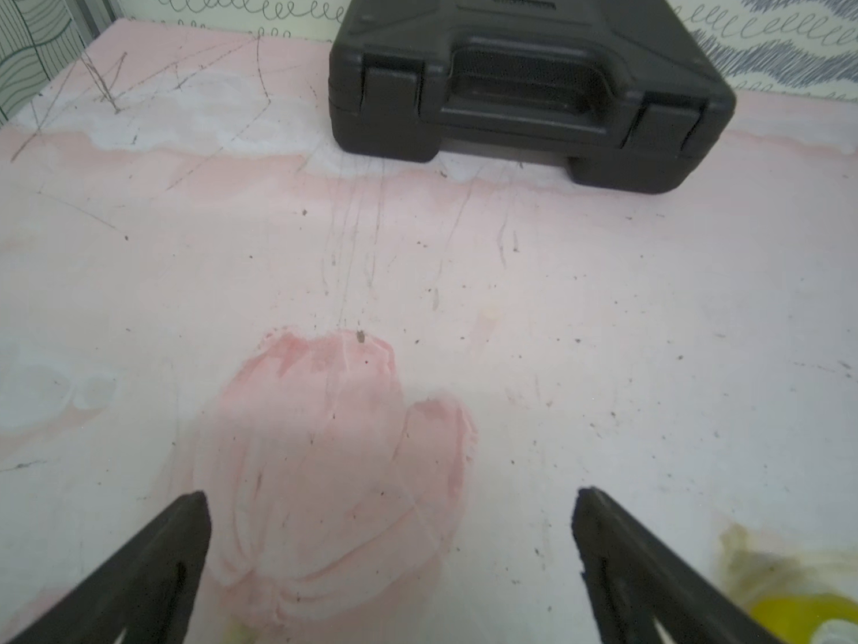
the black case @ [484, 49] in-plane TCP correction: right 5.7 centimetres, then up 10.5 centimetres
the black case camera depth: 23.7 centimetres
